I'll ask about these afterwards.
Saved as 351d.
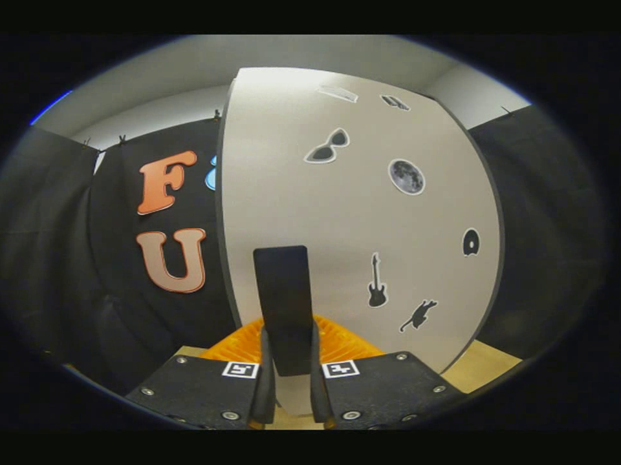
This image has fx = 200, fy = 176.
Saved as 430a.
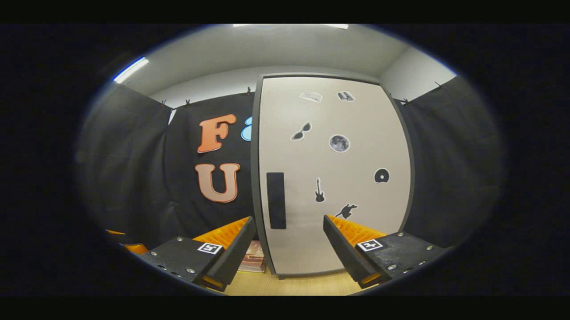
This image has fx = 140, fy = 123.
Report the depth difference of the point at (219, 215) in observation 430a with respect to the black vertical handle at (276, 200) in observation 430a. 55 centimeters
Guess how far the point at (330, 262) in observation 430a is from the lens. 28 centimeters
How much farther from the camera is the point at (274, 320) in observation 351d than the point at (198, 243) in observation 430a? 5 centimeters
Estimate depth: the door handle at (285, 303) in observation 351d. 12 centimeters
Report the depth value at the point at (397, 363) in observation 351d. 6 centimeters
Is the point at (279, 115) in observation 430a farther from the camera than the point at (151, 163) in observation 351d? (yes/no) no
